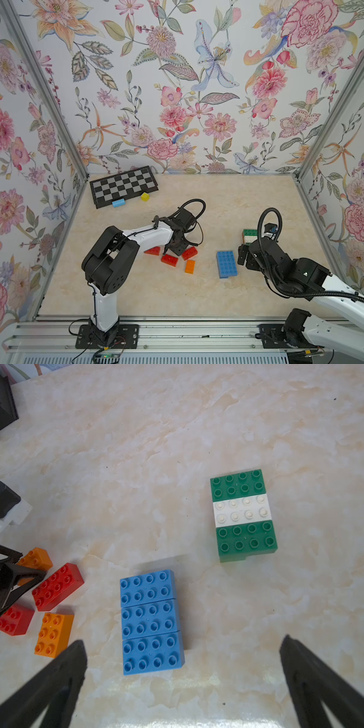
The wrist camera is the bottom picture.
Aligning the TCP with the blue block seen at [149, 622] requires a shift to the left.
Ignoring sideways offset, the blue block seen at [149, 622] is ahead of the fingertips along the approach axis by 102 millimeters.
